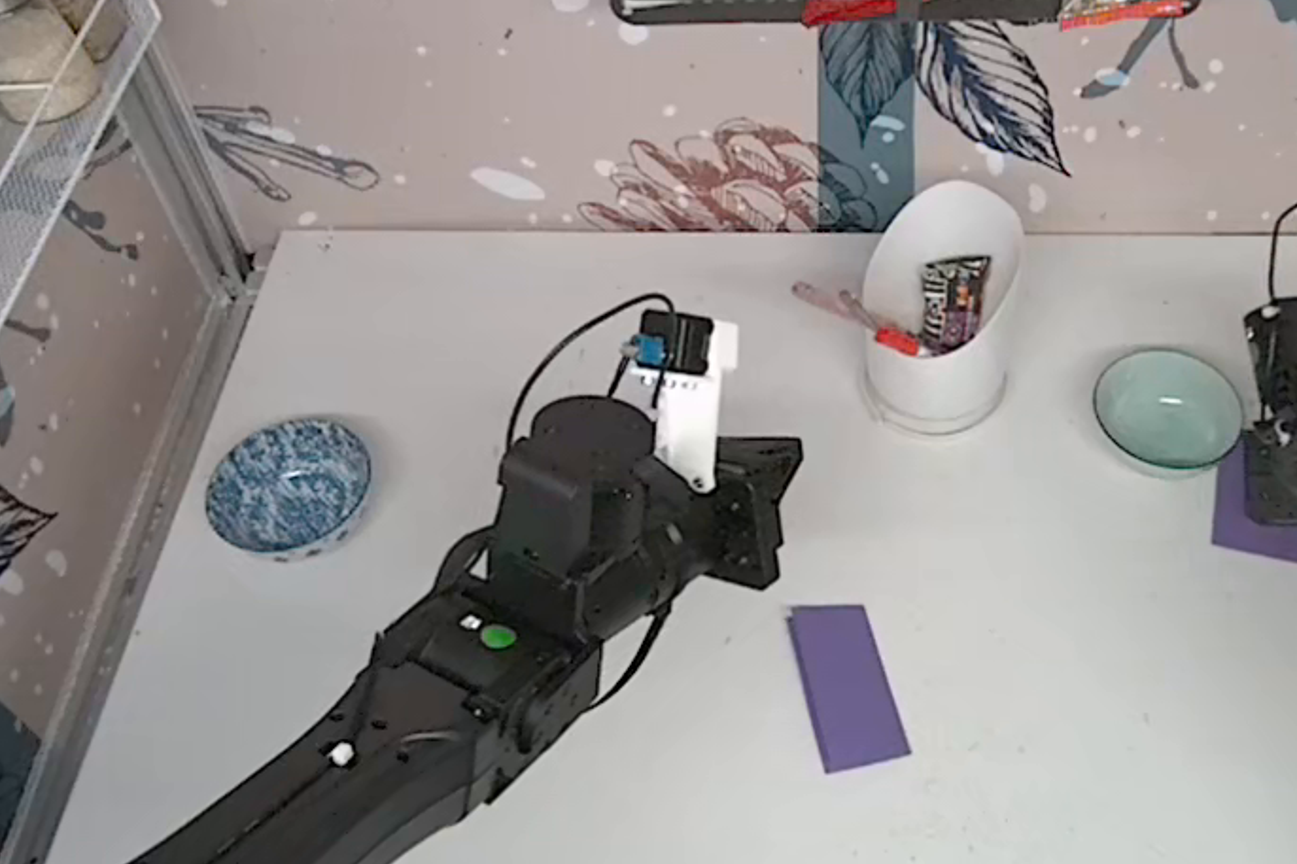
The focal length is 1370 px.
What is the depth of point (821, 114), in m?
1.196
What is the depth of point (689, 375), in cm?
70.9
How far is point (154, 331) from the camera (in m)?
1.191
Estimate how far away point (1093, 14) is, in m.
0.911
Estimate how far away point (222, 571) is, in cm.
100.8
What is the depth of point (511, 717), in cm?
58.3
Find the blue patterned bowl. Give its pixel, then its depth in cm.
(293, 488), 106.6 cm
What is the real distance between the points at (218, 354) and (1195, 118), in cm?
89.8
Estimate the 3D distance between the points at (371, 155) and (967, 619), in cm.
66.5
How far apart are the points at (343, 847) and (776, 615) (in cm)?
42.5
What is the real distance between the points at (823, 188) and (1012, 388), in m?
0.271
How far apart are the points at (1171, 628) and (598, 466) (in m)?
0.543
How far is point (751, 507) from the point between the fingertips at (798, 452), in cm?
11.1
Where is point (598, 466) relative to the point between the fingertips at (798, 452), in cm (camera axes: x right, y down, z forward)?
-8.7, -0.8, -20.1
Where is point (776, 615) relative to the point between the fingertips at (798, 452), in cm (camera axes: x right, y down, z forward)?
-1.9, 13.2, 19.2
